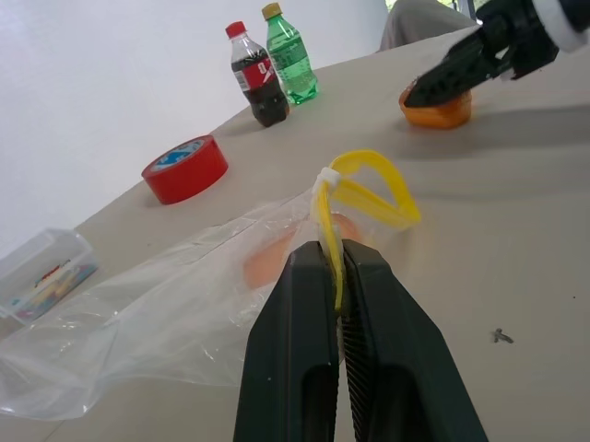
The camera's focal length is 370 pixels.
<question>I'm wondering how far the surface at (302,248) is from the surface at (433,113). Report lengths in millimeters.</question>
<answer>293 millimeters</answer>
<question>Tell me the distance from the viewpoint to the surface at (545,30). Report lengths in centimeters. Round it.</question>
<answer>24 centimeters</answer>
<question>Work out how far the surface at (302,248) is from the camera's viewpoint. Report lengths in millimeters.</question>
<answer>88 millimeters</answer>
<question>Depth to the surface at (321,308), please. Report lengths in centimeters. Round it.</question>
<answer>7 centimeters</answer>
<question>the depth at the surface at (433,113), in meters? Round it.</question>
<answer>0.33 meters</answer>
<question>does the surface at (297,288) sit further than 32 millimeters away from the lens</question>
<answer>yes</answer>
